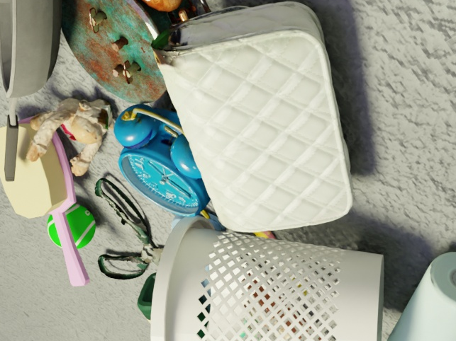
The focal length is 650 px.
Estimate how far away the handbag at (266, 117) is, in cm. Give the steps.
Opposite edges: (233, 6), (282, 230)
Real span ≈ 19.9 cm
Span in the image = sqrt((282 - 233)^2 + (230 - 6)^2) = 229 px
Distance = focal length * real span / span in the image = 650 * 19.9 / 229 = 56.5 cm
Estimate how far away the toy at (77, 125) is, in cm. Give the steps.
Opposite edges: (29, 122), (110, 122)
Real span ≈ 9.2 cm
Span in the image = 110 - 29 = 81 px
Distance = focal length * real span / span in the image = 650 * 9.2 / 81 = 73.8 cm
